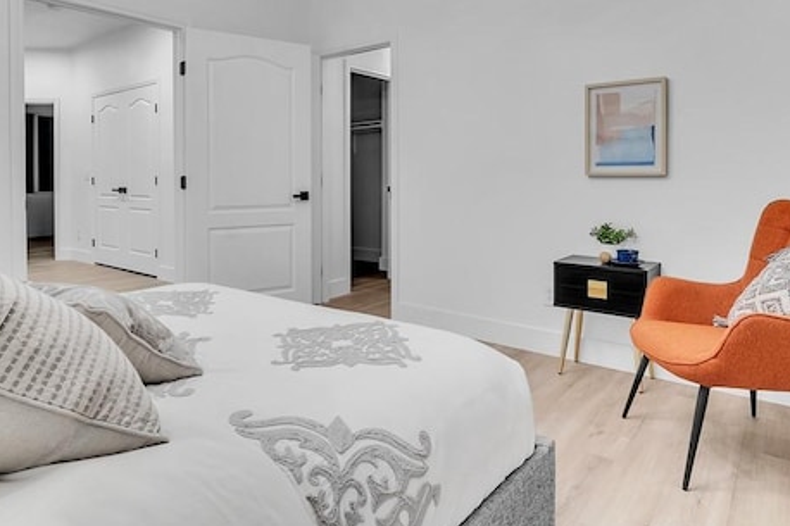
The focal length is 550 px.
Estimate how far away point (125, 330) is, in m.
1.136
